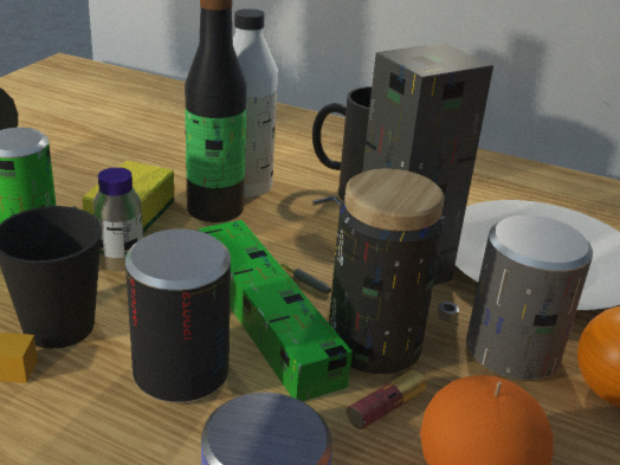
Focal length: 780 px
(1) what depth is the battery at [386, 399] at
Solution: The depth of the battery at [386, 399] is 56.7 cm.
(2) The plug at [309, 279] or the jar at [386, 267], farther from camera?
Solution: Of the plug at [309, 279] and the jar at [386, 267], the more remote from the camera is the plug.
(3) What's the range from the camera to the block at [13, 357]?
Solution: The camera is separated from the block at [13, 357] by 56.1 cm.
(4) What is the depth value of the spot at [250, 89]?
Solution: The spot at [250, 89] appears at a camera distance of 77.5 cm.
